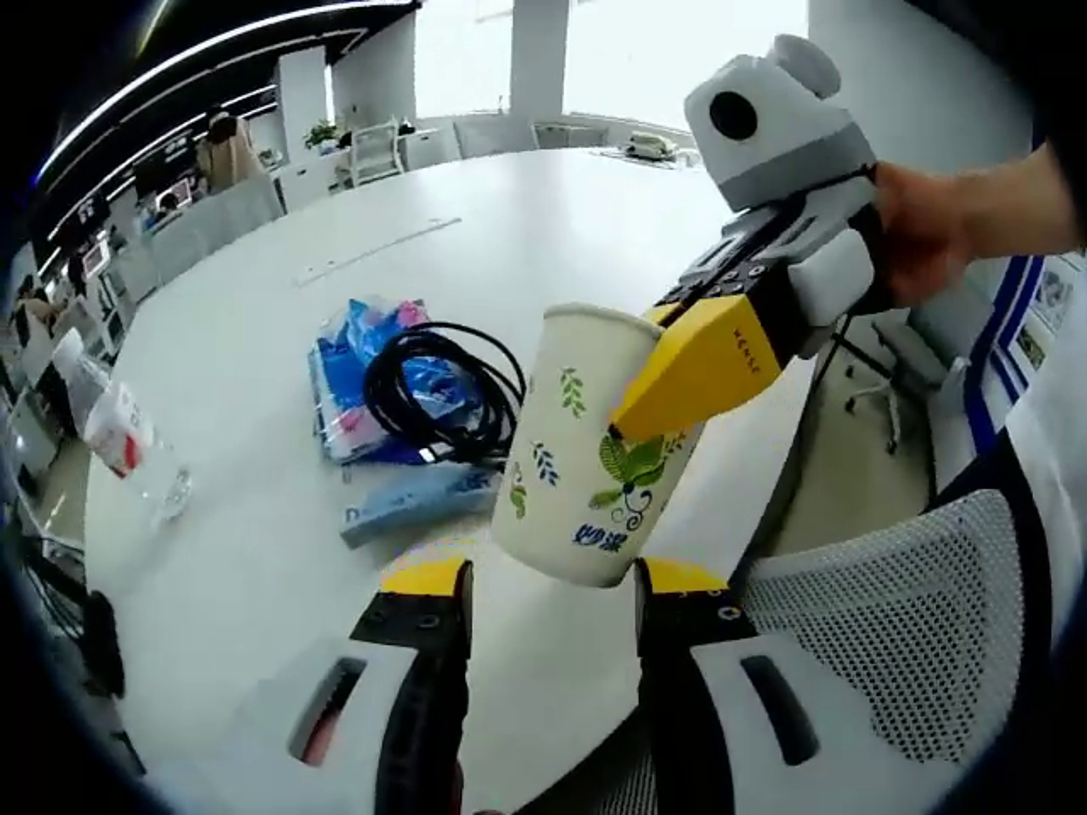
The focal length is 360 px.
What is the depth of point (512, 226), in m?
0.513
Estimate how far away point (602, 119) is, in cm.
203.6
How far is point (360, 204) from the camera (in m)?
0.647
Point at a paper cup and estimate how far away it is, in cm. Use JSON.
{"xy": [583, 496], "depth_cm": 9.8}
